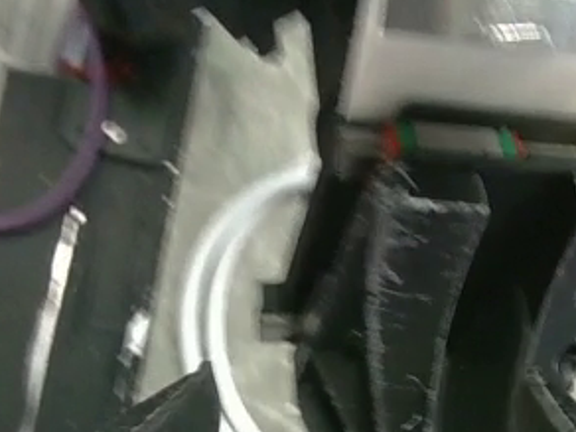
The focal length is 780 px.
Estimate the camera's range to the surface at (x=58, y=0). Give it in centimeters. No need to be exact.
59 cm
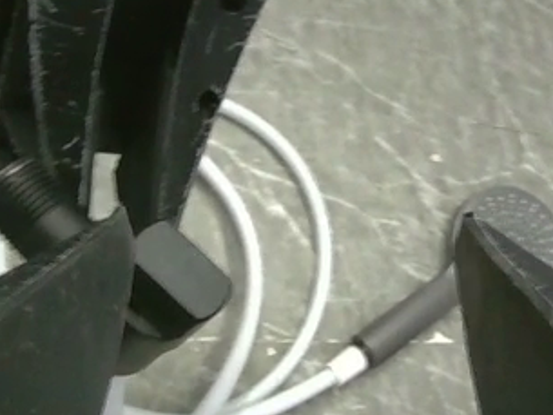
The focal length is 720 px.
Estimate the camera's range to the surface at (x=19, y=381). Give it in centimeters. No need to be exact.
10 cm
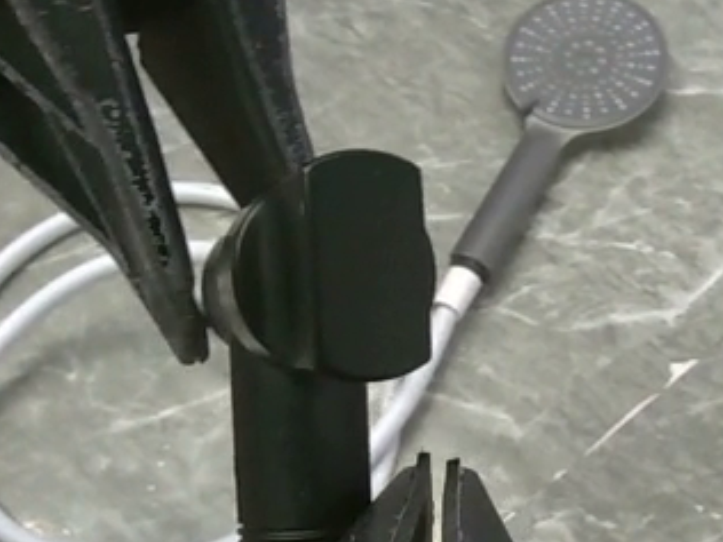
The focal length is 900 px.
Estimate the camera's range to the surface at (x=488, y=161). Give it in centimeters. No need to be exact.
65 cm
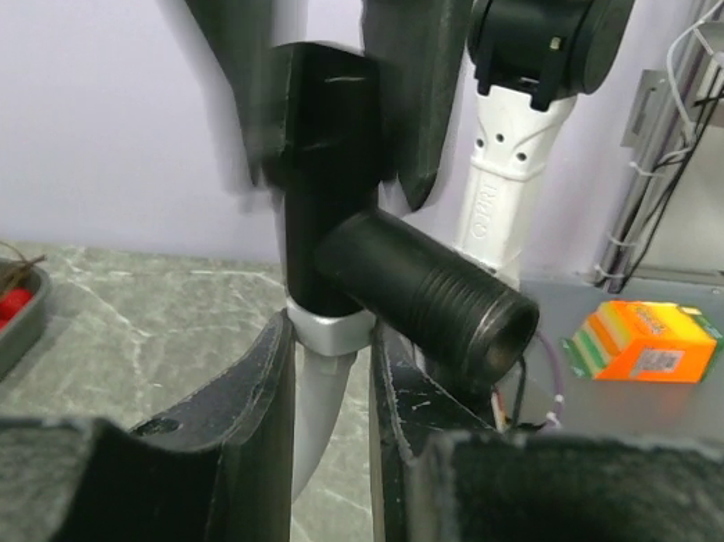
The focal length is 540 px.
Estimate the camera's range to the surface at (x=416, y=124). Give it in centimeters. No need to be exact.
11 cm
